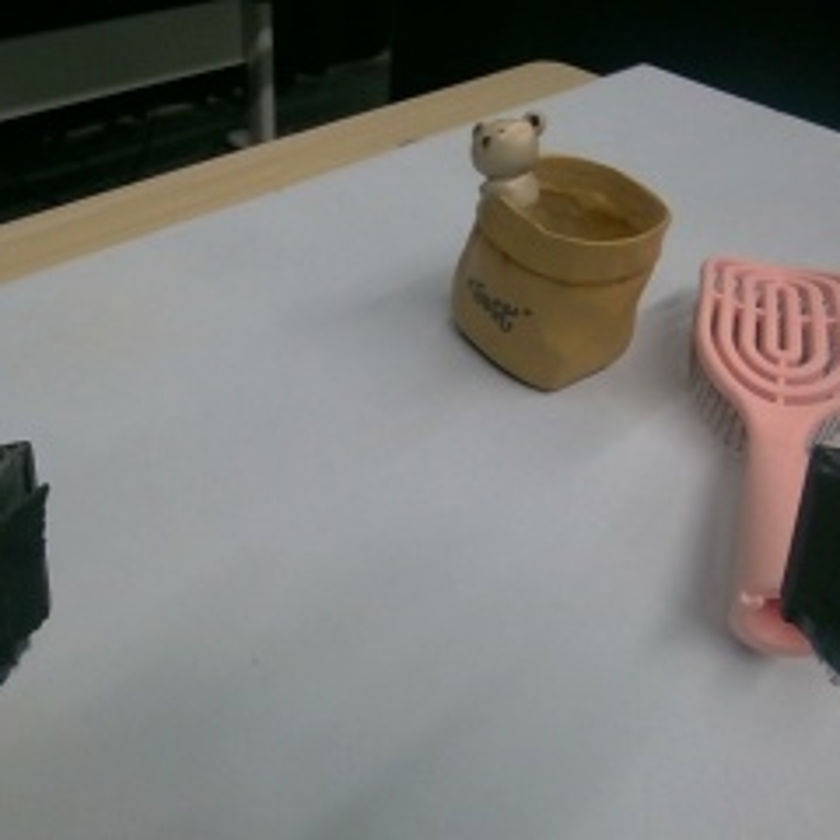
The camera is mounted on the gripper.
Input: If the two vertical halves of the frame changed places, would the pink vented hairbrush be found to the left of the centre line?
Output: yes
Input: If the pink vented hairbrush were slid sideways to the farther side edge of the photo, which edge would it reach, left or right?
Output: left
